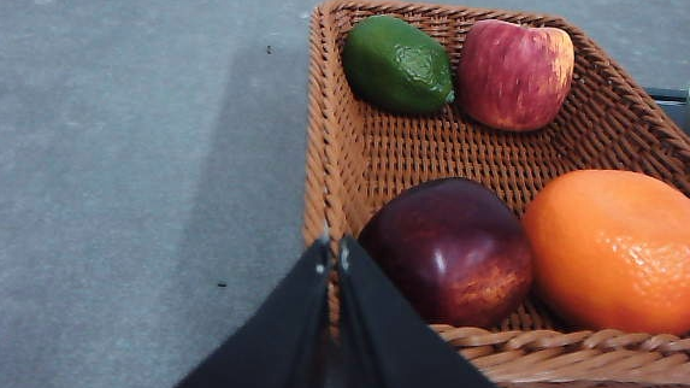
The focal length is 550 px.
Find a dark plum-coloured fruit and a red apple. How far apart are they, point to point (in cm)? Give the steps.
Dark plum-coloured fruit: pixel (453, 250), depth ≈ 19.8 cm
Red apple: pixel (515, 72), depth ≈ 33.0 cm
Difference in the image plane ≈ 10.0 cm
Depth difference = 33.0 - 19.8 = 13.2 cm
Straight-line distance = √(difference in the image plane² + depth difference²) = √(10.0² + 13.2²) = 16.6 cm
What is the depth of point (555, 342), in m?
0.169
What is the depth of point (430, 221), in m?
0.205
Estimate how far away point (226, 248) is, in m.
0.276
